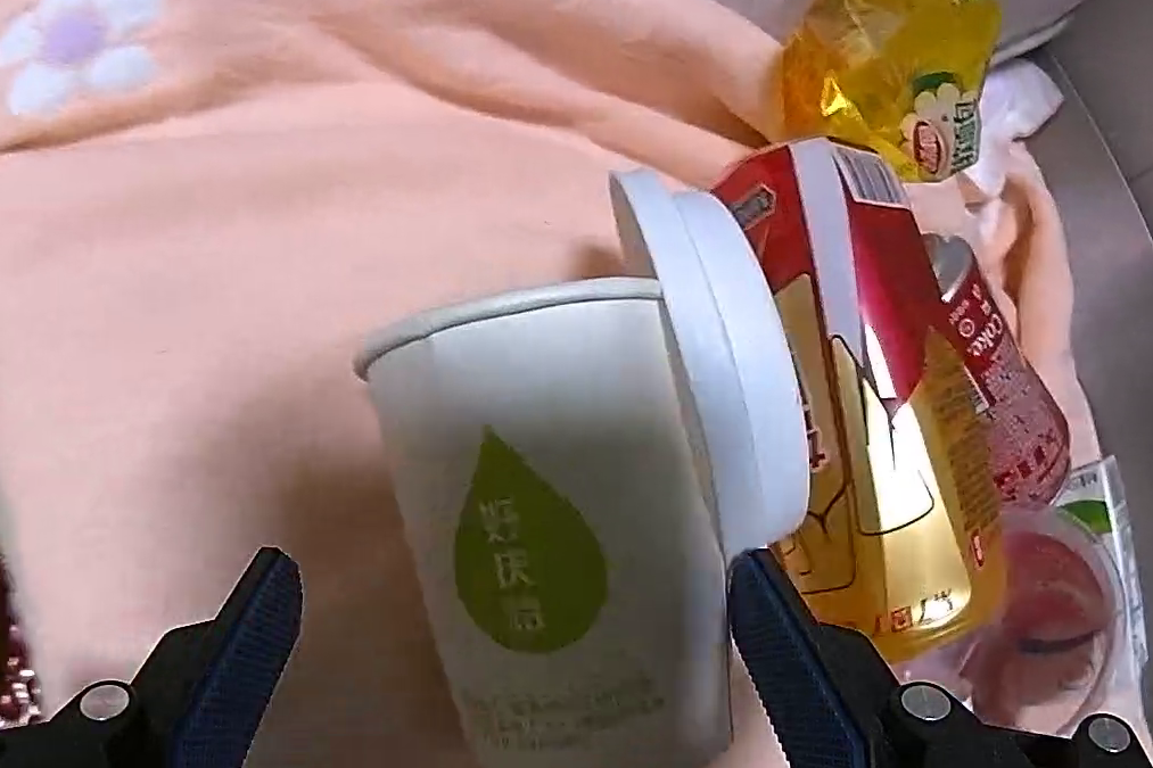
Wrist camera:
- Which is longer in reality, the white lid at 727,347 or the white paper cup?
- The white paper cup
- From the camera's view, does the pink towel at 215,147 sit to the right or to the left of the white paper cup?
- Left
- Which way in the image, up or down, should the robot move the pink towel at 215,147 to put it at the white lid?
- Down
